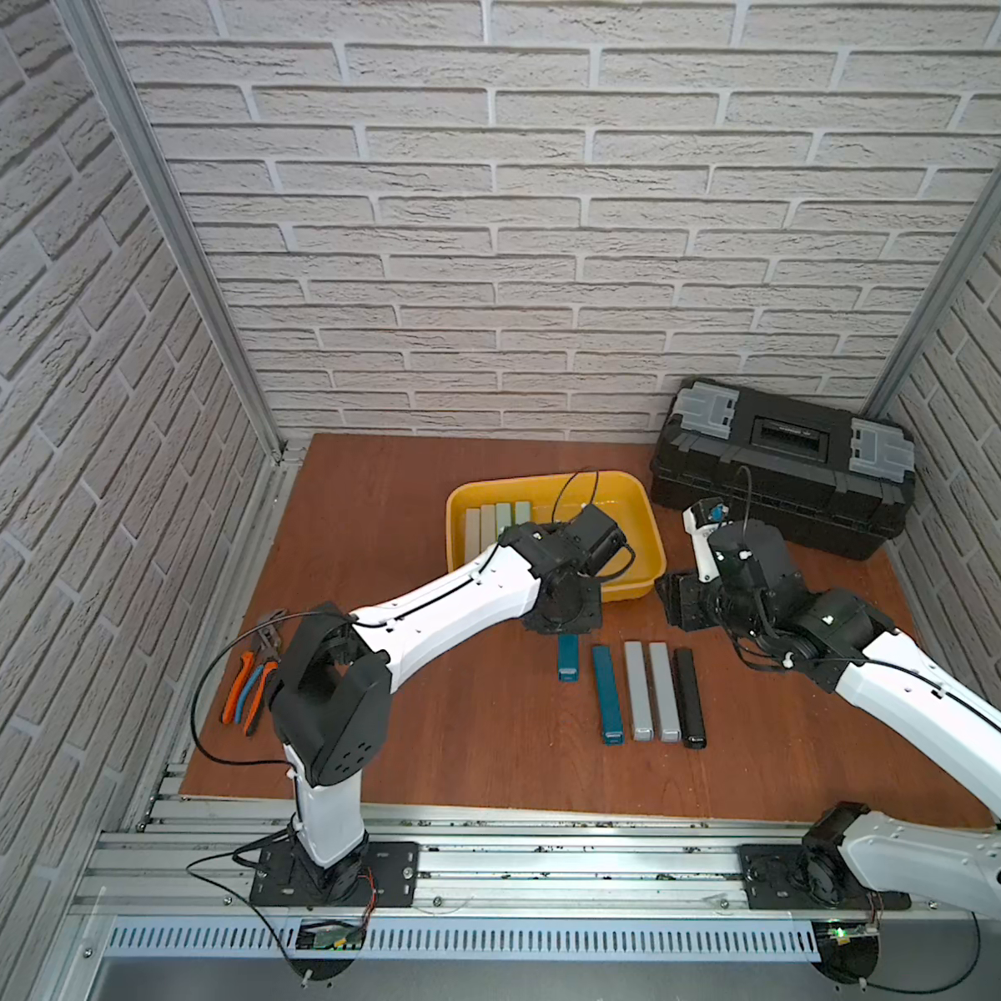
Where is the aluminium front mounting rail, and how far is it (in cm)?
(188, 865), 65.8 cm
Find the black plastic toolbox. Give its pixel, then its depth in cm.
(819, 477), 96.4 cm
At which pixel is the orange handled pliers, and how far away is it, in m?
(248, 660), 0.919 m
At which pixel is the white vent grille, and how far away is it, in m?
(767, 941), 0.719 m
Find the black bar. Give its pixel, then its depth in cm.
(693, 731), 85.8 cm
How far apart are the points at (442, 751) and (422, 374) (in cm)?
66.8
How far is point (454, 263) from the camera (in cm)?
97.0
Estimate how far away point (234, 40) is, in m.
0.74
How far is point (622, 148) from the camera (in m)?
0.83
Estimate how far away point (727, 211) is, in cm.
90.5
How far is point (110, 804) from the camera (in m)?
0.80
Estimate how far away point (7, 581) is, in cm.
62.9
